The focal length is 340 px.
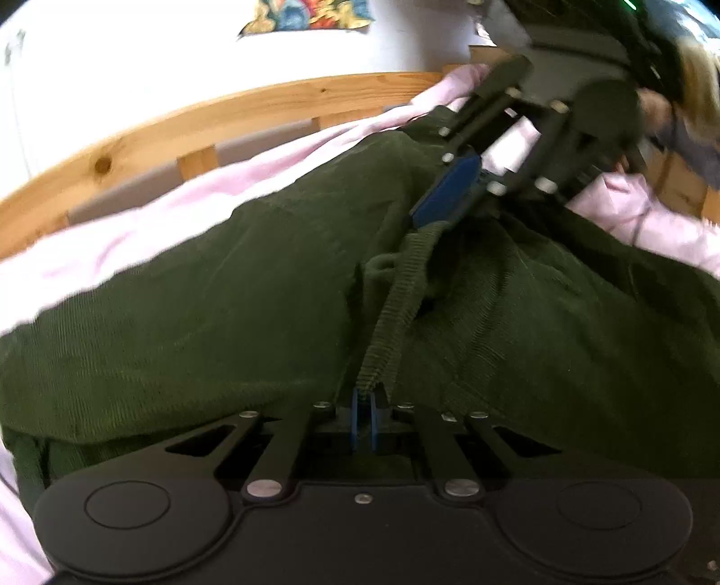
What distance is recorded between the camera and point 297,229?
22.1cm

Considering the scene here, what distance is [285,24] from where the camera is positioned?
0.349m

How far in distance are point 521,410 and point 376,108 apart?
45.6 centimetres

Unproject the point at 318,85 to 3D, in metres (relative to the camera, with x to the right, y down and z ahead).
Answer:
(-0.060, -0.298, 0.376)

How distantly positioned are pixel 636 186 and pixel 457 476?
18.76 inches

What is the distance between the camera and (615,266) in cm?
25.0

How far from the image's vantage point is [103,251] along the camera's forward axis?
245mm

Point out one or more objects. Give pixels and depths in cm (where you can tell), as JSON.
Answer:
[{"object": "pink bed sheet", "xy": [134, 224], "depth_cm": 28.4}, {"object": "colourful poster", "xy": [311, 14]}, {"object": "large dark green corduroy garment", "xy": [224, 293]}]

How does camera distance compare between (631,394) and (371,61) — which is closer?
(631,394)

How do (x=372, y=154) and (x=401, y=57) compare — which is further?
(x=401, y=57)

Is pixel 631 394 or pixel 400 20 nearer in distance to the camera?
pixel 631 394

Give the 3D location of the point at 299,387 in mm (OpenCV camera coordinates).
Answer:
(-34, 42, 172)

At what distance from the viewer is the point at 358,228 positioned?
226 mm

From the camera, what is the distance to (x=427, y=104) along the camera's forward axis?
1.486 feet

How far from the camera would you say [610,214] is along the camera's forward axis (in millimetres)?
287

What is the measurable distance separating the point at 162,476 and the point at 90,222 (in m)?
0.366

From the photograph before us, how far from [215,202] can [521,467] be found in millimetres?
365

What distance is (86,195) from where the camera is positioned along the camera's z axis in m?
0.253
